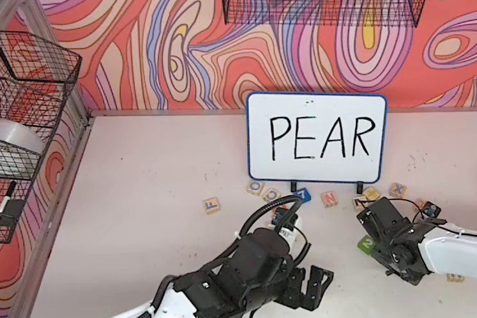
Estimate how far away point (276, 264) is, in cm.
63.4
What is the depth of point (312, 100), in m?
0.990
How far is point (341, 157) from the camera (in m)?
1.037
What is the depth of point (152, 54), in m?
1.130
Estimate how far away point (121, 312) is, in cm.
52.7
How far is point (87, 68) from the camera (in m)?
1.157
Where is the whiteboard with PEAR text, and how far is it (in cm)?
(306, 137), 102.4 cm
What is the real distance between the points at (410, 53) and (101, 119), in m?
0.813
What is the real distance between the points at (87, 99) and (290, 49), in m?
0.552
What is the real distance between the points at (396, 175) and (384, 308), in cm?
32.0
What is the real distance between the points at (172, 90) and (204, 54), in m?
0.145
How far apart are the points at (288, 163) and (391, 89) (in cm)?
37.1
